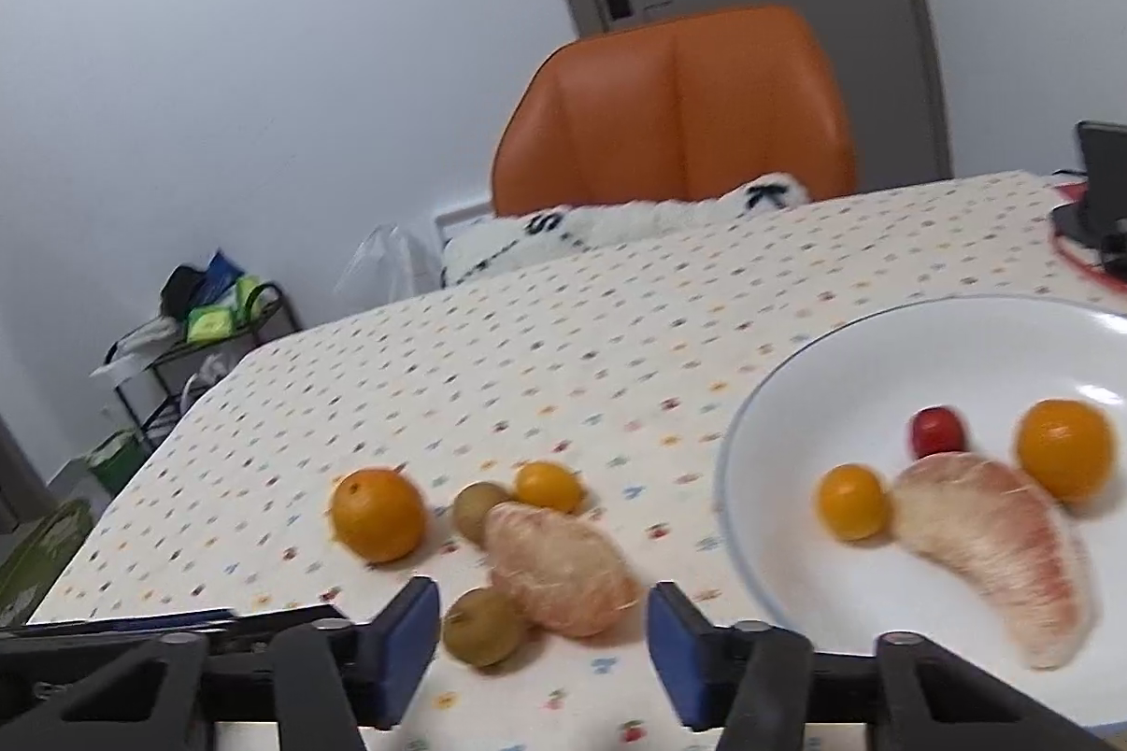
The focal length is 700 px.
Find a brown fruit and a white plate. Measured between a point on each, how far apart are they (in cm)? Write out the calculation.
Brown fruit: at (485, 627), depth ≈ 22.2 cm
White plate: at (990, 332), depth ≈ 24.8 cm
Offset across the image ≈ 23.1 cm
Depth offset = 24.8 - 22.2 = 2.6 cm
Distance = sqrt(offset across the image^2 + depth offset^2) = sqrt(23.1^2 + 2.6^2) = 23.2 cm
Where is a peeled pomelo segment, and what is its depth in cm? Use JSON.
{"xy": [560, 568], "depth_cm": 22.6}
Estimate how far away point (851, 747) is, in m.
0.161
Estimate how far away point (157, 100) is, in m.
1.624
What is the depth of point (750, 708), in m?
0.074
